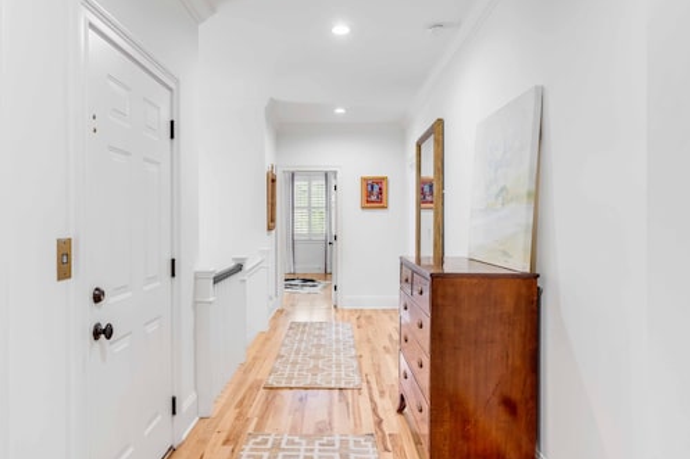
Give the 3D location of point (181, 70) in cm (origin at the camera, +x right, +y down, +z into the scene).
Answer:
(-87, -85, 238)

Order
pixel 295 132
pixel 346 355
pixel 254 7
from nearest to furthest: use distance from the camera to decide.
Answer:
pixel 254 7, pixel 346 355, pixel 295 132

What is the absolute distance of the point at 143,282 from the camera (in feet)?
6.50

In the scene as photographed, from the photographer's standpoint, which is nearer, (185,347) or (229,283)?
(185,347)

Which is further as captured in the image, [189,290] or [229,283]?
[229,283]

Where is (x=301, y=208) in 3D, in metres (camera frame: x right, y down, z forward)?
(-0.89, -0.44, 9.40)

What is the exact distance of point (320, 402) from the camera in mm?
2946

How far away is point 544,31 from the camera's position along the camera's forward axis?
6.12ft

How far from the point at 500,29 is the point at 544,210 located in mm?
1069

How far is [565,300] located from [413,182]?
11.5ft

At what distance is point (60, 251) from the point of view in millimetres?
1407

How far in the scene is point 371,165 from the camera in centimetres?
596

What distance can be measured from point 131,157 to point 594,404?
1952 millimetres

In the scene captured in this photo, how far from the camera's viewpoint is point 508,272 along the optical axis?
6.42 feet

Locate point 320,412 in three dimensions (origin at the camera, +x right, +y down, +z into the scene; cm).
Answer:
(-15, 110, 280)

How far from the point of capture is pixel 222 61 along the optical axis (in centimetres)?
356

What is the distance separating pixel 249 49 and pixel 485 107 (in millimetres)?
1795

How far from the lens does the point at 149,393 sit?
205 cm

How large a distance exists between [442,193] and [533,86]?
65.0 inches

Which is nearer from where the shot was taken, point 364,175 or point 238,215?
point 238,215

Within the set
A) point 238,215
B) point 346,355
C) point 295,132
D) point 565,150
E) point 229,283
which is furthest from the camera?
point 295,132

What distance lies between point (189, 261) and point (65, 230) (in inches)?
42.6

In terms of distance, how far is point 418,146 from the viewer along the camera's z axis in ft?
14.4
